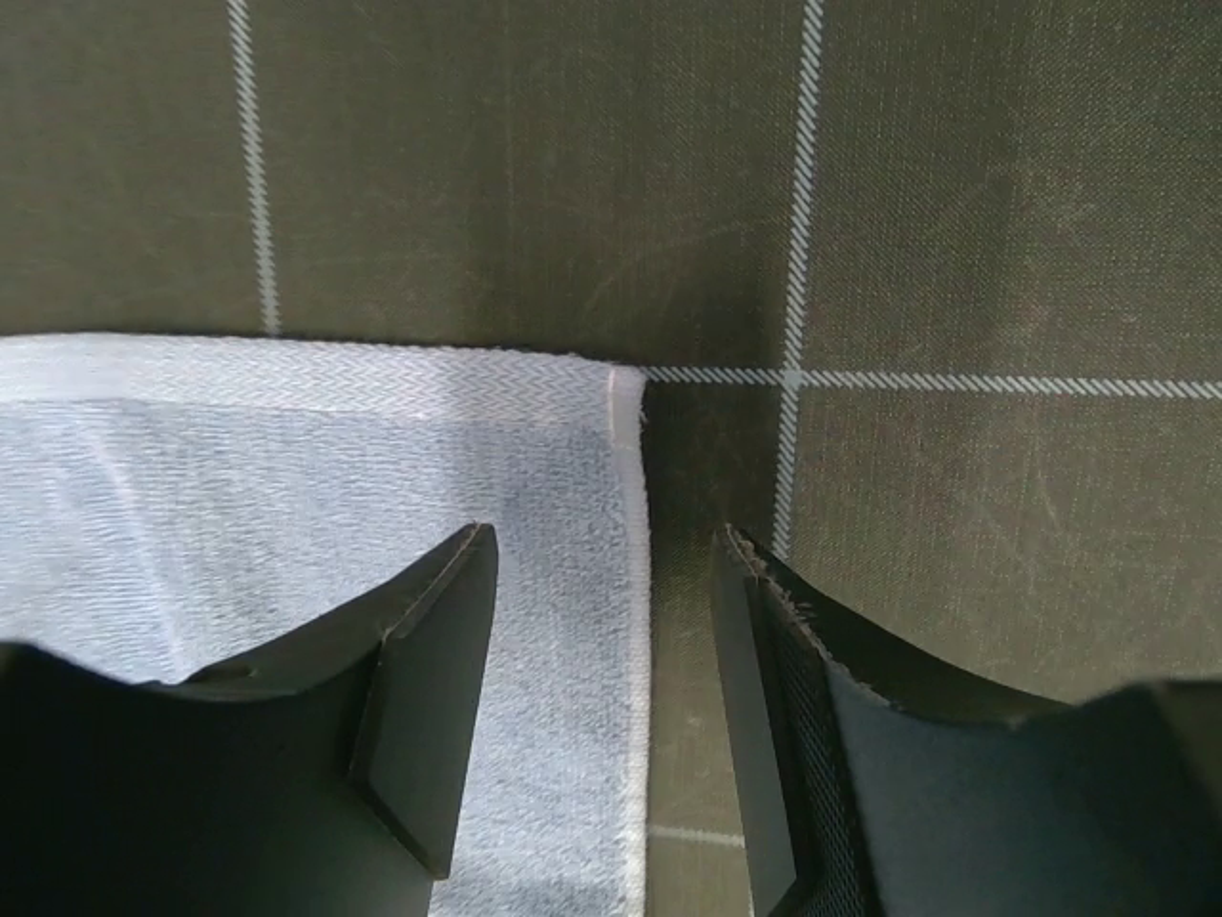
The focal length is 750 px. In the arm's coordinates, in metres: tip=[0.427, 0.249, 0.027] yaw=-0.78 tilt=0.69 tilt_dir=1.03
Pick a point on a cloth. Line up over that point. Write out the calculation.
Cloth: at (205, 491)
Where the gripper would land: (608, 535)
Error right in the picture: about -0.094 m
Error up in the picture: about 0.004 m
Picture right, in the arm's axes = (cos(yaw), sin(yaw)) = (cos(-0.78), sin(-0.78)) = (0.711, -0.703)
Picture up, in the arm's axes = (-sin(yaw), cos(yaw)) = (0.703, 0.711)
Move = error right * picture right + error up * picture up = -0.094 * (0.711, -0.703) + 0.004 * (0.703, 0.711) = (-0.064, 0.069) m
Goal = tip + move = (0.427, 0.249) + (-0.064, 0.069) = (0.363, 0.318) m
Length of the move = sqrt((-0.064)^2 + 0.069^2) = 0.094 m
Lined up before the move (within 0.02 m)? 0.094 >= 0.02, so no
